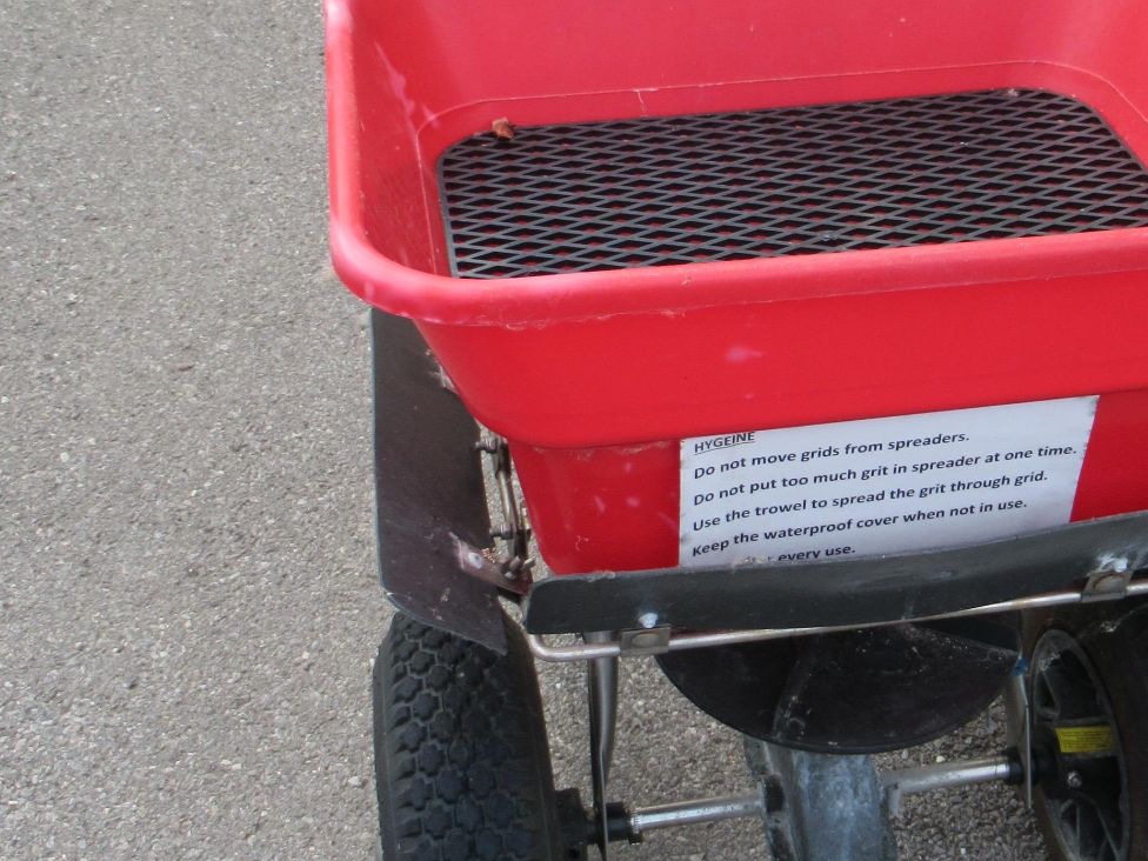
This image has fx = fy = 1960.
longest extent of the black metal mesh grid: 405 mm
